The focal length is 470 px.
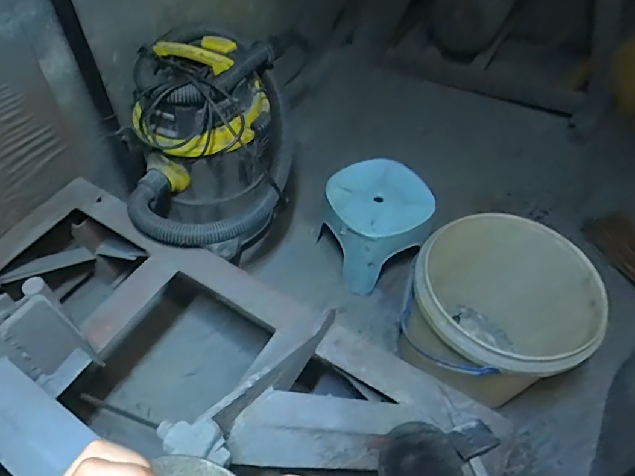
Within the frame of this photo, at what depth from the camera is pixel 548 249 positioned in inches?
32.63

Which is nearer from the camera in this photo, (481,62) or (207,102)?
(207,102)

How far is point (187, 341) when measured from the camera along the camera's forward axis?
3.091 feet

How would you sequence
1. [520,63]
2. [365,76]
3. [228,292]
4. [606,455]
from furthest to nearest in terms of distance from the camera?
1. [365,76]
2. [520,63]
3. [606,455]
4. [228,292]

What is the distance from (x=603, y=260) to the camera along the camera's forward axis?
3.650 ft

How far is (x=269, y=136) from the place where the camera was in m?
0.915

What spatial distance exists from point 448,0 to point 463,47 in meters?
0.137

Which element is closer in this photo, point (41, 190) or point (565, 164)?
point (41, 190)

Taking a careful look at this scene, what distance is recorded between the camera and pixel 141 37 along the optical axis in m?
0.915

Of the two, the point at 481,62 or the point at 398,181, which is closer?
the point at 398,181

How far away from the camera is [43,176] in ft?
2.683

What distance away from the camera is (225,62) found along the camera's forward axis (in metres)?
0.827

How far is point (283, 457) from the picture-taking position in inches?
20.66

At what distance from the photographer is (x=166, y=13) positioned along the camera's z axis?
0.943 meters

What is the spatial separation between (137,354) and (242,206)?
1.333 feet

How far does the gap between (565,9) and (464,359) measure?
0.965 metres

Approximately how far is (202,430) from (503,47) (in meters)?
1.368

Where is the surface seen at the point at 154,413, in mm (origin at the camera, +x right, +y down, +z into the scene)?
(-324, 348, 893)

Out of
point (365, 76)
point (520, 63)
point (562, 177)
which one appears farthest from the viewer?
point (365, 76)

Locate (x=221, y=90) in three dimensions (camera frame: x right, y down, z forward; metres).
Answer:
(-0.169, -0.256, 0.795)

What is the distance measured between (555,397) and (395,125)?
833mm

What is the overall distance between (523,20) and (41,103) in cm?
121.6

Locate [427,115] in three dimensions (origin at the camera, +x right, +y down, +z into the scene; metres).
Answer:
(0.312, -0.353, 1.383)
